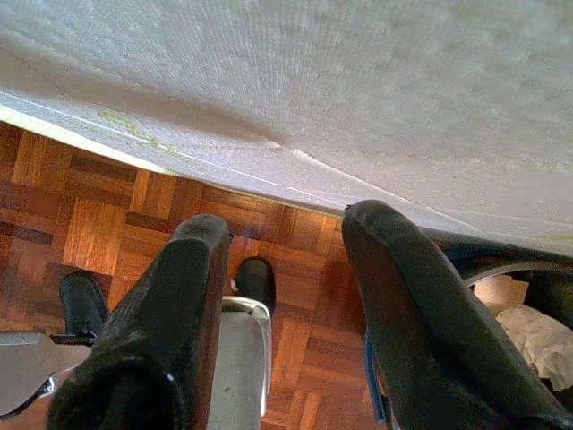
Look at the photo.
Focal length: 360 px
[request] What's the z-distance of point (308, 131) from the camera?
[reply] 10.9 cm from the camera.
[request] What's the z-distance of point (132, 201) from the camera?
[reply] 67.5 cm from the camera.
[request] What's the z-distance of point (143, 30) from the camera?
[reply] 7.3 cm from the camera.
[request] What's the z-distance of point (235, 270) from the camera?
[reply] 67.1 cm from the camera.
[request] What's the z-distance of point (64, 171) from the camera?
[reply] 67.5 cm from the camera.
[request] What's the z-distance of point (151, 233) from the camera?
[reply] 67.7 cm from the camera.
